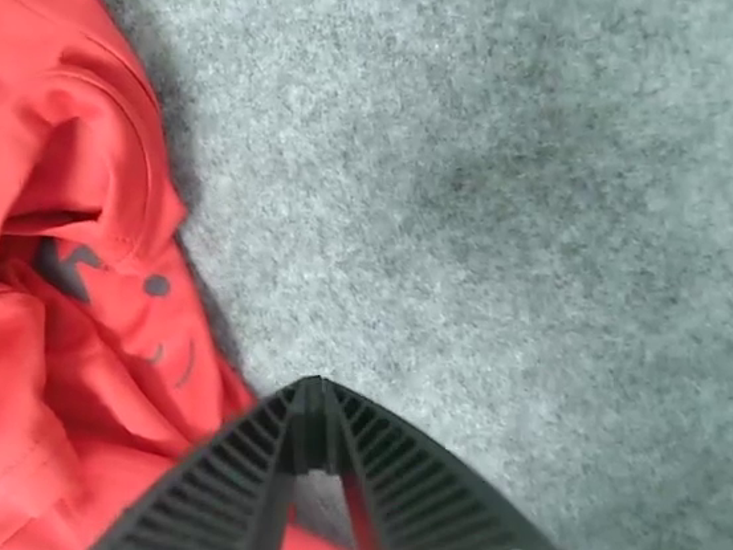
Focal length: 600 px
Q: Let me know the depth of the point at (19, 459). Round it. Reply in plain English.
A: The point at (19, 459) sits about 7 inches away.
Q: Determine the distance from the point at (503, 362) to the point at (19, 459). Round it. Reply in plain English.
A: It comes to 6 inches.
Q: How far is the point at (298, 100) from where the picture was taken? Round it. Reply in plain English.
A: Close to 8 inches.
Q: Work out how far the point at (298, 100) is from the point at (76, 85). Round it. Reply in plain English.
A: The distance is about 3 inches.
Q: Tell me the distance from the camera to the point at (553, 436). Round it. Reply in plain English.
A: About 8 inches from the camera.
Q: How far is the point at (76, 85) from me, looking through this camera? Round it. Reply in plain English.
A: 7 inches, roughly.
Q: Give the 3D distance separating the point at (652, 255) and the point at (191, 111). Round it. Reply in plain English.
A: Close to 7 inches.
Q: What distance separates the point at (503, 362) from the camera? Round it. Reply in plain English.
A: Around 8 inches.
